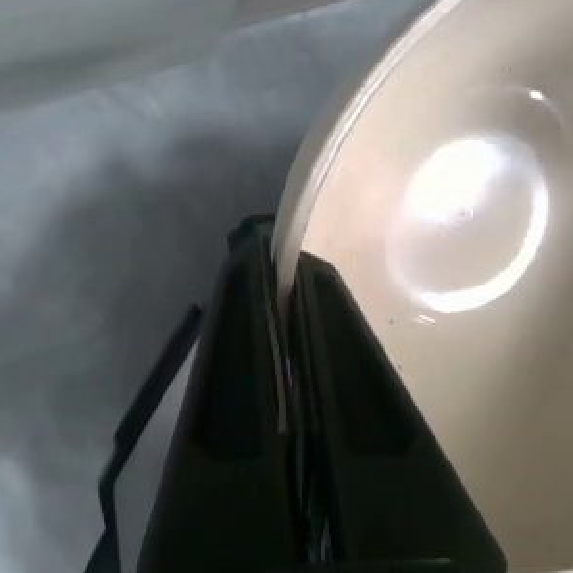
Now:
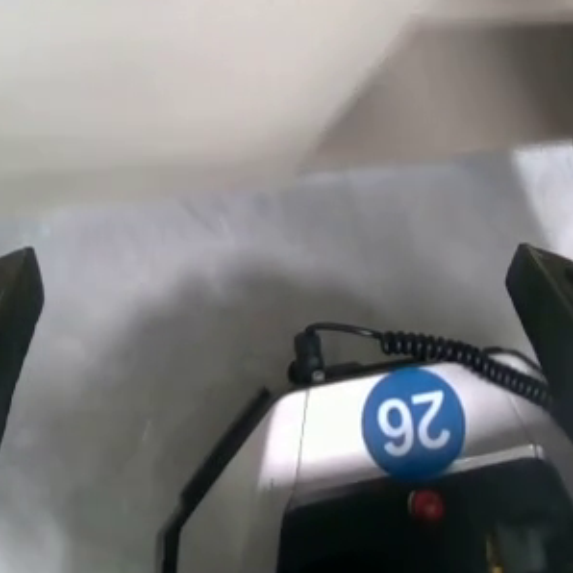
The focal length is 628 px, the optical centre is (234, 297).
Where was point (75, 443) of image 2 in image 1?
[22, 382]
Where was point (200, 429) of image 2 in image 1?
[160, 348]
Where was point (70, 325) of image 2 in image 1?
out of view
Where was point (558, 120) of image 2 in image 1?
out of view
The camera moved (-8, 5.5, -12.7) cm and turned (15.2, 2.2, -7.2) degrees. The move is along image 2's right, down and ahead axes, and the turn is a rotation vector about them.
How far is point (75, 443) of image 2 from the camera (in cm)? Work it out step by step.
In image 1: (22, 382)
Lens distortion: small
Corrected for the turn = (22, 382) rotated by (-15.2, -2.2, 7.2) degrees = (-42, 532)
Shift in x = -42 − 75 = -117 px
Pixels from centre = -42 − 234 = -276 px
Depth = (focal length × move right − pixels from centre × move ahead) ÷ shift = (628 × (-8) − (-276) × (-12.7)) ÷ (-117) = (-5024 − 3505.2) ÷ (-117) = -8529.2 ÷ (-117) = 72.9 cm
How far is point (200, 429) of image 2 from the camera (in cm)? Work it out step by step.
In image 1: (160, 348)
Lens distortion: small
Corrected for the turn = (160, 348) rotated by (-15.2, -2.2, 7.2) degrees = (113, 512)
Shift in x = 113 − 200 = -87 px
Pixels from centre = 113 − 234 = -121 px
Depth = (focal length × move right − pixels from centre × move ahead) ÷ shift = (628 × (-8) − (-121) × (-12.7)) ÷ (-87) = (-5024 − 1536.7) ÷ (-87) = -6560.7 ÷ (-87) = 75.4 cm
